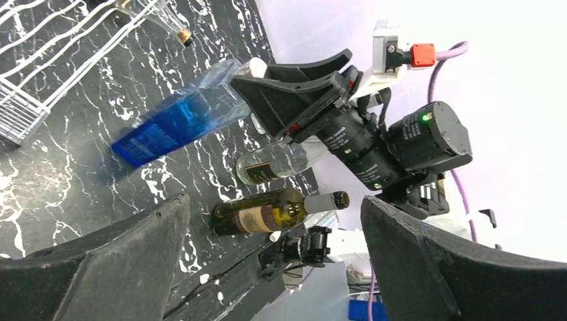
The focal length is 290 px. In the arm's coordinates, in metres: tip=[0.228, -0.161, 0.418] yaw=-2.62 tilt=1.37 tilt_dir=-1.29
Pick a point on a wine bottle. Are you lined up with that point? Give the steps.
Wine bottle: pixel (268, 212)
Going straight down, the gripper lands at: (49, 246)
Offset right in the picture ≈ 0.262 m
Offset up in the picture ≈ 0.068 m
Picture right, in the arm's axes = (cos(yaw), sin(yaw)) = (cos(-2.62), sin(-2.62)) = (-0.867, -0.498)
Picture up, in the arm's axes = (-sin(yaw), cos(yaw)) = (0.498, -0.867)
Move = offset right · picture right + offset up · picture up = 0.262 · (-0.867, -0.498) + 0.068 · (0.498, -0.867) = (-0.193, -0.189) m
New position = tip + move = (0.228, -0.161) + (-0.193, -0.189) = (0.035, -0.350) m
Length of the move = √((-0.193)² + (-0.189)²) = 0.270 m
Lined up (within 0.02 m)? 0.270 ≥ 0.02, so no
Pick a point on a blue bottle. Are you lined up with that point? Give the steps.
Blue bottle: pixel (205, 106)
Going straight down, the gripper lands at: (49, 246)
Offset right in the picture ≈ 0.059 m
Offset up in the picture ≈ 0.149 m
Picture right, in the arm's axes = (cos(yaw), sin(yaw)) = (cos(-2.62), sin(-2.62)) = (-0.867, -0.498)
Picture up, in the arm's axes = (-sin(yaw), cos(yaw)) = (0.498, -0.867)
Move = offset right · picture right + offset up · picture up = 0.059 · (-0.867, -0.498) + 0.149 · (0.498, -0.867) = (0.023, -0.159) m
New position = tip + move = (0.228, -0.161) + (0.023, -0.159) = (0.251, -0.320) m
Length of the move = √(0.023² + (-0.159)²) = 0.161 m
Lined up (within 0.02 m)? 0.161 ≥ 0.02, so no
